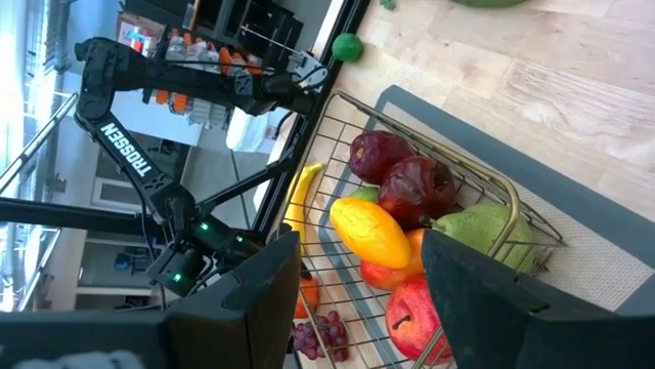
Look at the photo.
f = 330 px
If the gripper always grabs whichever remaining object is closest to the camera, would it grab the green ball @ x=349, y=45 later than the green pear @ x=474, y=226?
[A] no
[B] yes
[B] yes
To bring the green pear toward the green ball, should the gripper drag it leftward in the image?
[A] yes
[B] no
[A] yes
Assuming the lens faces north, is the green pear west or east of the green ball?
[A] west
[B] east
[B] east
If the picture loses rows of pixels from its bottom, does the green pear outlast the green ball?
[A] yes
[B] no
[B] no
